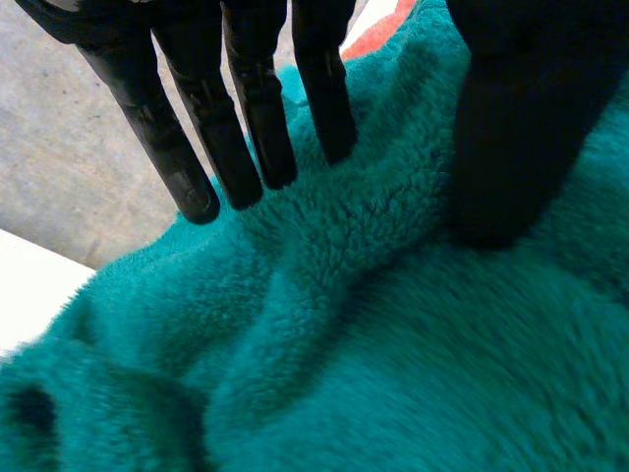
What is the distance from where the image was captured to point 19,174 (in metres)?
0.435

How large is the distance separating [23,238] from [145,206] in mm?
141

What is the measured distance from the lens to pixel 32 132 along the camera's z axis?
431 mm

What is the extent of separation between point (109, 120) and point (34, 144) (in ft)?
0.275

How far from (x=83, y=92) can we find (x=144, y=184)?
120 millimetres

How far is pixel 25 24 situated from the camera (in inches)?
16.10

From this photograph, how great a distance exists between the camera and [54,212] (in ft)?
1.494

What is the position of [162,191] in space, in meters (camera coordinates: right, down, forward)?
(-0.195, -0.061, 0.491)

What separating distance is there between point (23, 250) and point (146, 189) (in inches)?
5.77

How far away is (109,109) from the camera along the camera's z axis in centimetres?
45.2

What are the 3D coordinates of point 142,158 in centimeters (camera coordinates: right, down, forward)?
(-21.3, -10.0, 47.5)

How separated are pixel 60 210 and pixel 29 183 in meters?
0.043

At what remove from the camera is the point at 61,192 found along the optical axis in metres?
0.453

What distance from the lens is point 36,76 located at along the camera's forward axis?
422 millimetres

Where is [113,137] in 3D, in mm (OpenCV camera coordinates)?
(-242, -122, 459)

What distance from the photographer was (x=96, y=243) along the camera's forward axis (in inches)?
18.82

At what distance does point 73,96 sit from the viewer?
43.7cm

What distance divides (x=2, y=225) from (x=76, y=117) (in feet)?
0.495
